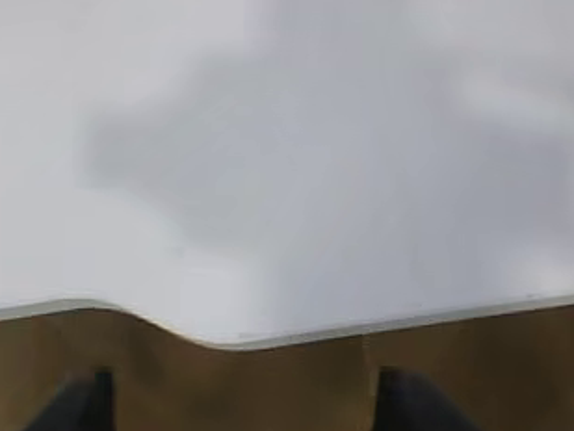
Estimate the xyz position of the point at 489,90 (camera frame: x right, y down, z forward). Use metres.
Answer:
(0.070, -0.043, 0.323)

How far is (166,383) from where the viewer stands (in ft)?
3.682

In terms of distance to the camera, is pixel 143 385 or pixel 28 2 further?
pixel 143 385

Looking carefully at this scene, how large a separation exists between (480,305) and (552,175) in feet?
0.166

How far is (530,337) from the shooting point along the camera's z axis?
1.078 metres

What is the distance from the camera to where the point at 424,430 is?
9.9 cm

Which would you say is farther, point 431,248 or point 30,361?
point 30,361

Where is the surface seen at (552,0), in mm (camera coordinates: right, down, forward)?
(93, -75, 328)

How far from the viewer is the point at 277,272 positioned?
0.315 m

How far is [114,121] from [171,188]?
3.6cm

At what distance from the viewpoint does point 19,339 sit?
116.1 centimetres

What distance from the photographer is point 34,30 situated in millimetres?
357

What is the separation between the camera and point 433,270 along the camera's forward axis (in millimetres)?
308

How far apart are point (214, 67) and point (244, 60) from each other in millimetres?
11

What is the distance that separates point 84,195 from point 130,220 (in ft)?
0.069

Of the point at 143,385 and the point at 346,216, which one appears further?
the point at 143,385

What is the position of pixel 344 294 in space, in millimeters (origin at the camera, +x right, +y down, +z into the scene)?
(20, 27, 310)

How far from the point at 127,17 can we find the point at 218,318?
12.4 cm

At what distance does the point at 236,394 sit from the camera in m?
1.108

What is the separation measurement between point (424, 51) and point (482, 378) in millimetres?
804

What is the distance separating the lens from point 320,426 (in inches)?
42.70
